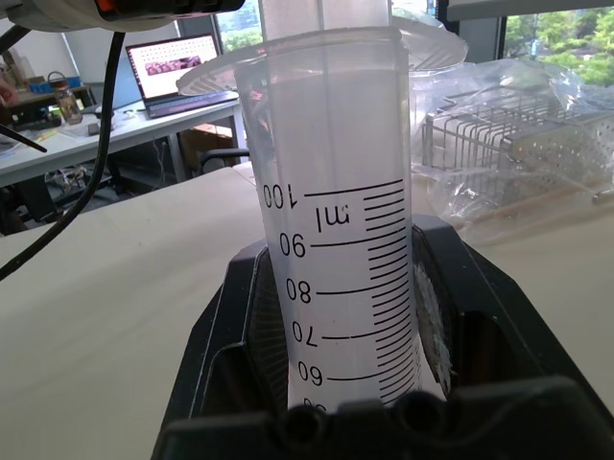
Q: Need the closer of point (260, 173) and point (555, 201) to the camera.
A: point (260, 173)
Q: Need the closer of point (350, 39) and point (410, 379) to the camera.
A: point (350, 39)
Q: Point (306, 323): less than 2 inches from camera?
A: no
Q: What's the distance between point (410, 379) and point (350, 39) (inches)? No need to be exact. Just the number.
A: 3
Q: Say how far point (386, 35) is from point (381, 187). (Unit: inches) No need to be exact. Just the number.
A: 1
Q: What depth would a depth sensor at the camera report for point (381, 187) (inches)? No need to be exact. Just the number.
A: 3
